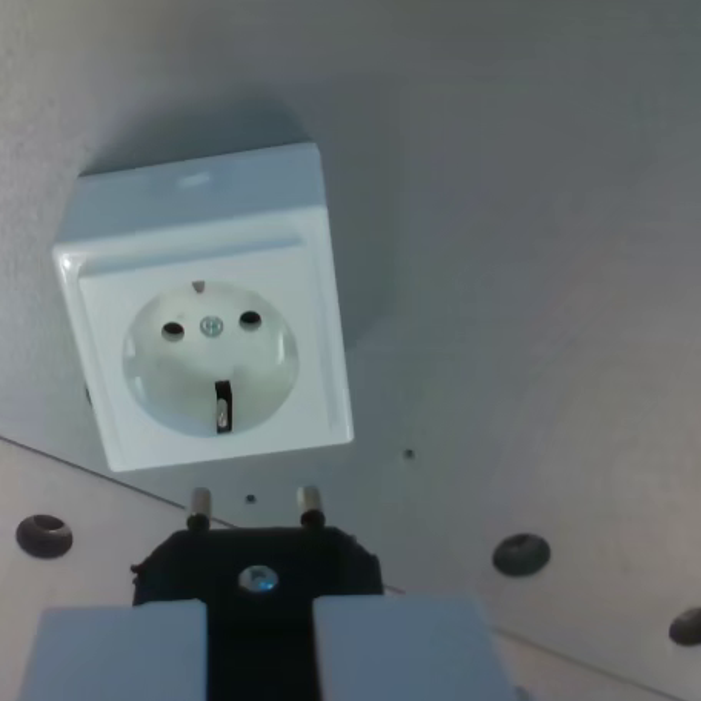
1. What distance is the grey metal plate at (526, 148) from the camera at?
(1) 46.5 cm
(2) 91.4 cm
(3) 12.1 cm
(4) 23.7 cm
(4)
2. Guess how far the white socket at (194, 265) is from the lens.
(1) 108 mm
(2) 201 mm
(2)
